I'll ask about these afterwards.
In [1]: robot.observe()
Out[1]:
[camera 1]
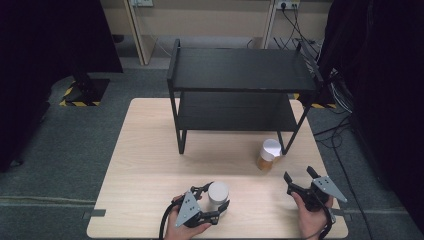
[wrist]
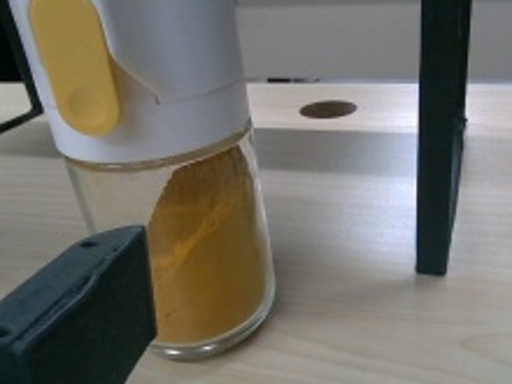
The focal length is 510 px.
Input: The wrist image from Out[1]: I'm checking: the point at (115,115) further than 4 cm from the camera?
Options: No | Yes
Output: Yes
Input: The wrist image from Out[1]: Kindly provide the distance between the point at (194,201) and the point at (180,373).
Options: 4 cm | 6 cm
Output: 4 cm
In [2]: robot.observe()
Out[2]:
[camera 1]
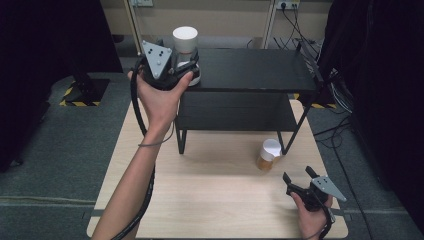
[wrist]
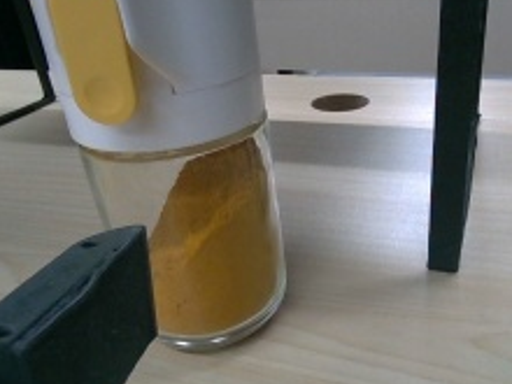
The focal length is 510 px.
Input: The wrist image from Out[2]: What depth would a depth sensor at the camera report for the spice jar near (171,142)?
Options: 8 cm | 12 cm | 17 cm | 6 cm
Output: 8 cm
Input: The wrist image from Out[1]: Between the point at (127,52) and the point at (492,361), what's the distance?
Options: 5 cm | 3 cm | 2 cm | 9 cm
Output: 9 cm
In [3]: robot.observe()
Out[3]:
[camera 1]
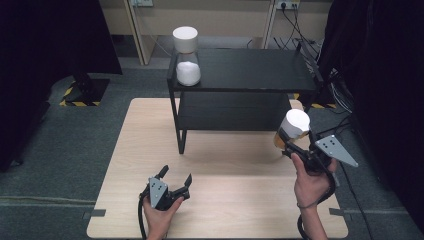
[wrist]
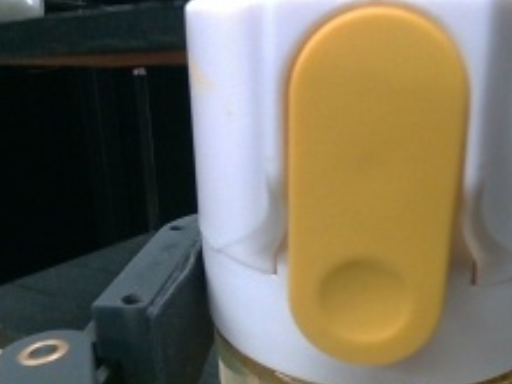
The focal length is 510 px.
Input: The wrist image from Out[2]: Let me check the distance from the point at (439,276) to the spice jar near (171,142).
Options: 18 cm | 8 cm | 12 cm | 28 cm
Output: 8 cm
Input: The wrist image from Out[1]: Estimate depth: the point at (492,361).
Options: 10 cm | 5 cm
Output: 10 cm
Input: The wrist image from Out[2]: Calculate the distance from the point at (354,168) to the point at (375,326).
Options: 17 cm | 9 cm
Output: 9 cm
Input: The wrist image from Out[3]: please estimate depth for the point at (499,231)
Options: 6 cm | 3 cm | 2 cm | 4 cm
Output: 6 cm
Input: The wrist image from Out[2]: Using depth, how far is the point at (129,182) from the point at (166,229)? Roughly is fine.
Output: 1 cm.
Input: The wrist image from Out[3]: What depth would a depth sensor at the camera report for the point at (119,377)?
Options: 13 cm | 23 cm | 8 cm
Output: 8 cm
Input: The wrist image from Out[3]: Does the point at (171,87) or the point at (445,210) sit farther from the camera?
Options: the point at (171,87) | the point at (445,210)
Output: the point at (171,87)
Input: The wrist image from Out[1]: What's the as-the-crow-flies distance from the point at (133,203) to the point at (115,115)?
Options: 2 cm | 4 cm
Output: 2 cm
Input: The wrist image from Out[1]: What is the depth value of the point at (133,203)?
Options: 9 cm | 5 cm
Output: 9 cm
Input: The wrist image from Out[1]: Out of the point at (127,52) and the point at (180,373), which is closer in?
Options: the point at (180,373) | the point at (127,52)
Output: the point at (127,52)
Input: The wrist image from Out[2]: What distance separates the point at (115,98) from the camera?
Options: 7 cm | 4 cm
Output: 7 cm
